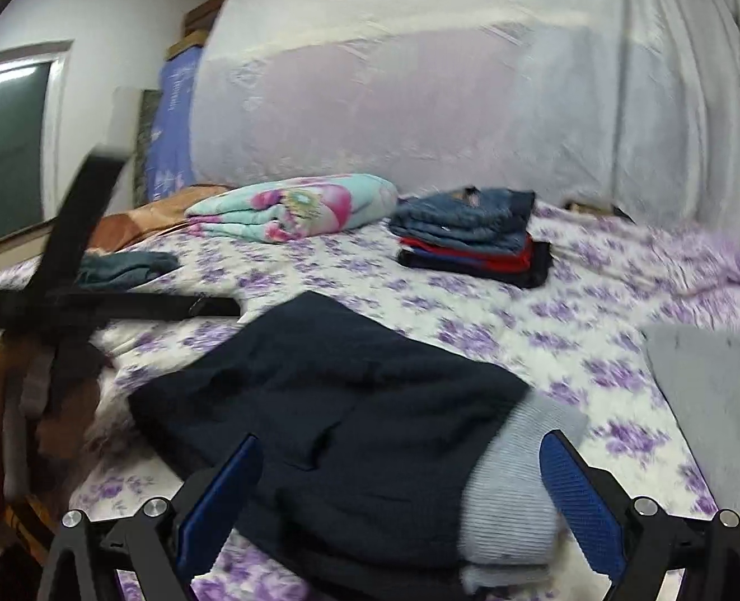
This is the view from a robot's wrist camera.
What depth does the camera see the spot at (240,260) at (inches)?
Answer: 20.9 in.
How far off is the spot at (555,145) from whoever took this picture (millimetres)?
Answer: 689 mm.
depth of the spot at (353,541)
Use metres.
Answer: 0.102 m.
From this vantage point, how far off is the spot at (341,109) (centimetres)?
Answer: 94.9 cm.
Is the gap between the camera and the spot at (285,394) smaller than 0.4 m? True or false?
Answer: True.
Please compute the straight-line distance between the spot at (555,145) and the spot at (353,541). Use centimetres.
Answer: 87.6 cm.
